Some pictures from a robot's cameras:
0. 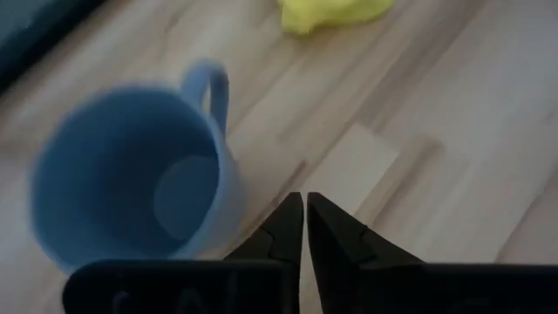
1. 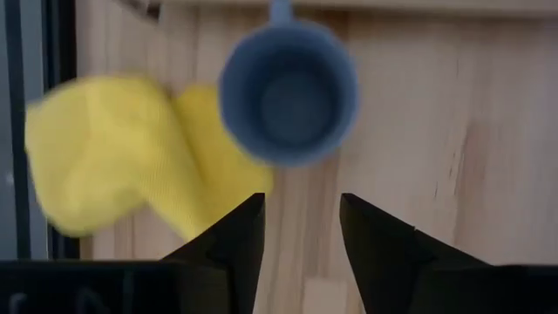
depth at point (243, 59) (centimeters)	18.4
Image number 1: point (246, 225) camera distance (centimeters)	7.6
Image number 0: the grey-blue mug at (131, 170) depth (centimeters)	17.8
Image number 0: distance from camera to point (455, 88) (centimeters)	22.2
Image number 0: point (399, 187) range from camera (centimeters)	20.5
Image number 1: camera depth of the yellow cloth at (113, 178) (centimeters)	21.9
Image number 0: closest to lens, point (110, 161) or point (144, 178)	point (110, 161)
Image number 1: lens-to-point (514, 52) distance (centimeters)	23.7
